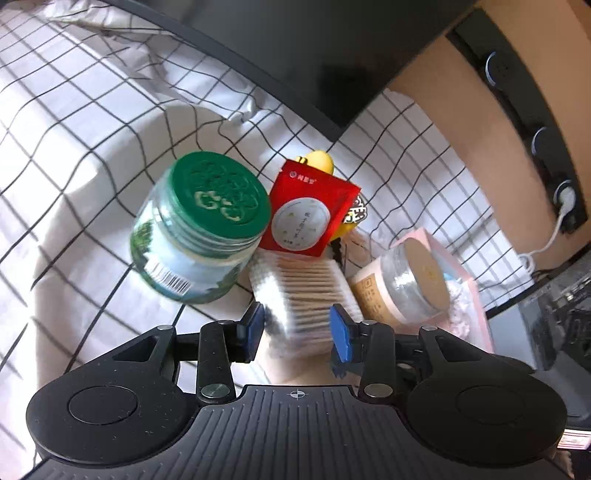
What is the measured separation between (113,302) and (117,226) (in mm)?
59

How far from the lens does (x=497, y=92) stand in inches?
11.24

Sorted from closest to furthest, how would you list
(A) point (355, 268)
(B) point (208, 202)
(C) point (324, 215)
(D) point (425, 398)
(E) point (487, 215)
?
(D) point (425, 398) → (B) point (208, 202) → (C) point (324, 215) → (A) point (355, 268) → (E) point (487, 215)

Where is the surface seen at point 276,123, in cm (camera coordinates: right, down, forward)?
(-2.4, -15.5, 32.3)

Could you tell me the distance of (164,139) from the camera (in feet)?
0.693

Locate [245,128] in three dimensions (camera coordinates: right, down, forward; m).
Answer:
(-0.060, -0.139, 0.301)

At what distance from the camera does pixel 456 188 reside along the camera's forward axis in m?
0.401

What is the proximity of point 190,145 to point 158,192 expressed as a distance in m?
0.144

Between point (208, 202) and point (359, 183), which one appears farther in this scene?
point (359, 183)

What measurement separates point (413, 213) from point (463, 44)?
0.285m

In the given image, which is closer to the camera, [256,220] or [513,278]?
[256,220]

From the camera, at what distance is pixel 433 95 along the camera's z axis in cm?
32.8

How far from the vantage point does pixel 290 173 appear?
0.577 ft

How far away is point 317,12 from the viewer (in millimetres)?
187

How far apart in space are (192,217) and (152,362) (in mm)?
75

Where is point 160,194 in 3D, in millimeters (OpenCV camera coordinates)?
(-70, -27, 129)

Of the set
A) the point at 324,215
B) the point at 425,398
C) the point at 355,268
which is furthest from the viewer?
the point at 355,268

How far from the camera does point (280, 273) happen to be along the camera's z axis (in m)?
0.173

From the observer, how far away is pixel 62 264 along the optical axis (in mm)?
130

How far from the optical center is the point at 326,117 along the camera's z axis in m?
0.260

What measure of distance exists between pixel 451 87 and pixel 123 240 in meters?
0.452

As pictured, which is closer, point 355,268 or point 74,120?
point 74,120

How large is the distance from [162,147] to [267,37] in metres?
0.148
